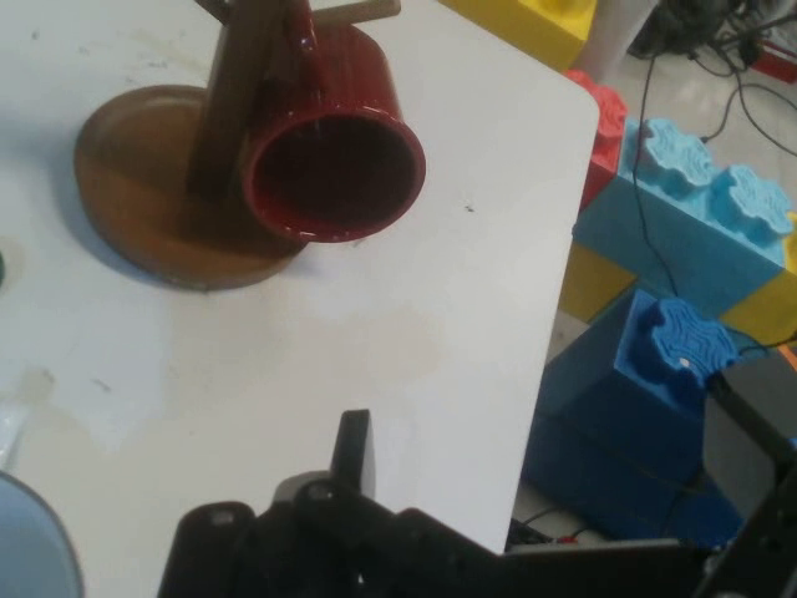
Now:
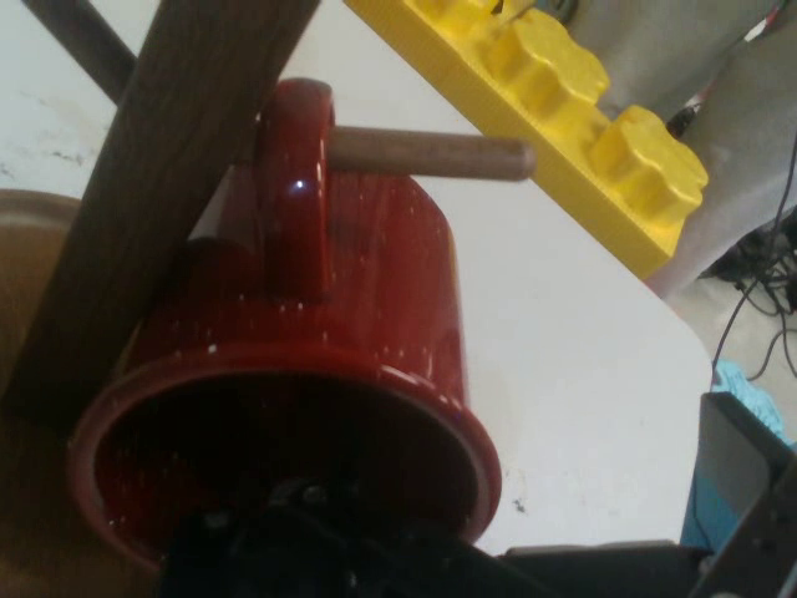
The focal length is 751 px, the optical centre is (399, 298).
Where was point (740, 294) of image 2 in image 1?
[694, 64]
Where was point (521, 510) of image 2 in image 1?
[470, 211]
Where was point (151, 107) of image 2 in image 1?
[241, 22]
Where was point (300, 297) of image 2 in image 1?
[318, 88]
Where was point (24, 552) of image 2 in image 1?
[223, 249]
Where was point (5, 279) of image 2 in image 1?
[162, 134]
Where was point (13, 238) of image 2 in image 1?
[157, 113]
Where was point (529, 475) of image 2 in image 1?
[473, 193]
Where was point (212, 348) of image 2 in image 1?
[290, 113]
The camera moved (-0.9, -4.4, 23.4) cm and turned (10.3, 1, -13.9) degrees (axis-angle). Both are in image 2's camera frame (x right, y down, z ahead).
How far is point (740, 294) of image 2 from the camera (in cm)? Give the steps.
In image 1: (694, 64)
Lens distortion: small
Corrected for the turn = (694, 64) rotated by (-10.3, -1, 13.9) degrees = (700, 278)
Shift in x = 700 - 740 = -40 px
Pixels from centre = 700 - 399 = 301 px
Depth = (focal length * move right - pixels from centre * move ahead) / shift = (751 * (-0.9) - 301 * 23.4) / (-40) = (-675.9 - 7043.4) / (-40) = -7719.3 / (-40) = 193.0 cm
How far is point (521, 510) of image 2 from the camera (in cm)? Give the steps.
In image 1: (470, 211)
Lens distortion: small
Corrected for the turn = (470, 211) rotated by (-10.3, -1, 13.9) degrees = (459, 363)
Shift in y = 363 - 510 = -147 px
Pixels from centre = 363 - 298 = 65 px
Depth = (focal length * move down - pixels from centre * move ahead) / shift = (751 * (-4.4) - 65 * 23.4) / (-147) = (-3304.4 - 1521) / (-147) = -4825.4 / (-147) = 32.8 cm
